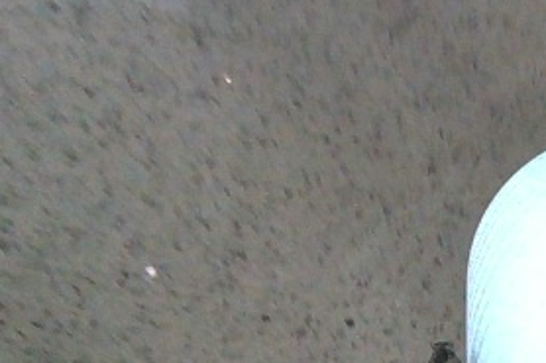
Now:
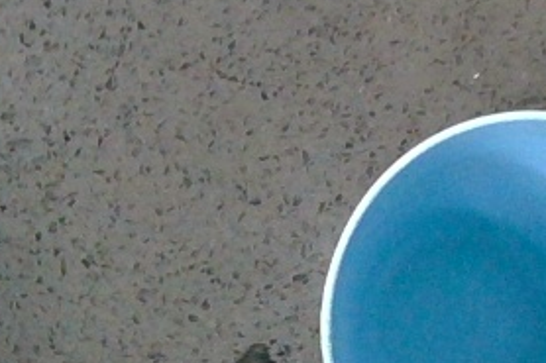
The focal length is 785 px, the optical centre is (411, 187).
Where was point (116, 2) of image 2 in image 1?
out of view
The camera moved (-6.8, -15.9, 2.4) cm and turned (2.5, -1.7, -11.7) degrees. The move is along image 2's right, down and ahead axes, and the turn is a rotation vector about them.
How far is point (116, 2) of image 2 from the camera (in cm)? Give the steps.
Same point in image 1: out of view, so can't triangulate
Depth ≈ 22.3 cm
